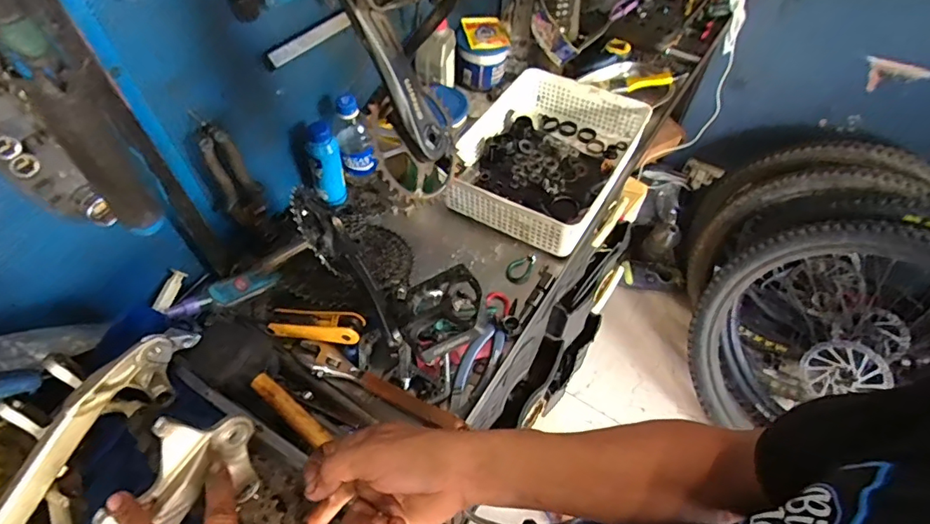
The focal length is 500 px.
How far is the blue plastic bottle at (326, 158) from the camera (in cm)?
78.9
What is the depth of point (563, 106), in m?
0.826
